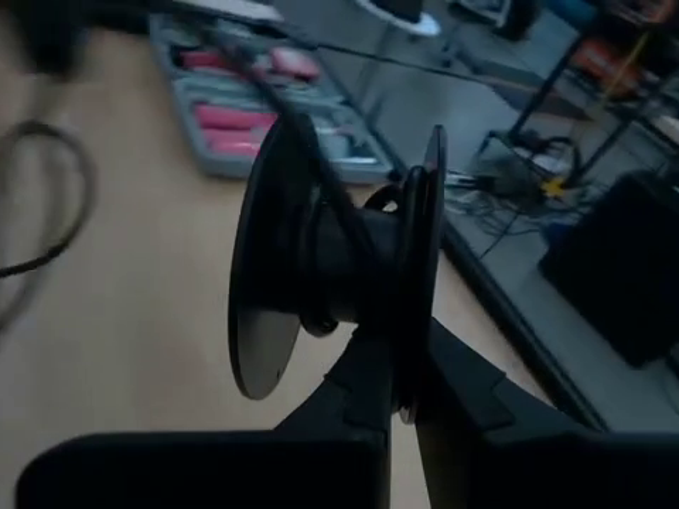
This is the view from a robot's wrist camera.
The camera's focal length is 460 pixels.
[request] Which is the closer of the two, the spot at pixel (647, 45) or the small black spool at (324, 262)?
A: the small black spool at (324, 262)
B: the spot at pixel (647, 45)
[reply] A
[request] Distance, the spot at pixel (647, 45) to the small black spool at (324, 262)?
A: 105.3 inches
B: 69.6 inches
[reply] A
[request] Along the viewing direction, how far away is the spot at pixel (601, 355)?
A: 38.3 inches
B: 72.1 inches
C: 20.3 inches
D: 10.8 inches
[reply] B
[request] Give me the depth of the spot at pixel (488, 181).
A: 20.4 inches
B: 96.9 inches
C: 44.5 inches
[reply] B
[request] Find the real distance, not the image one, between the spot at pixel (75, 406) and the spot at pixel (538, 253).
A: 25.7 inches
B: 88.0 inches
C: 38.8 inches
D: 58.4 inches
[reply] B
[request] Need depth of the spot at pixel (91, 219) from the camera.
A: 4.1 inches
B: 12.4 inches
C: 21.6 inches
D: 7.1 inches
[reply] B
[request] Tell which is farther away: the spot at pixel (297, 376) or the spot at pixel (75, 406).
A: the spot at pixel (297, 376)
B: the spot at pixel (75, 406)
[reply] A
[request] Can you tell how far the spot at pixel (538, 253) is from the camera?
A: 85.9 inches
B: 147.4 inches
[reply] A
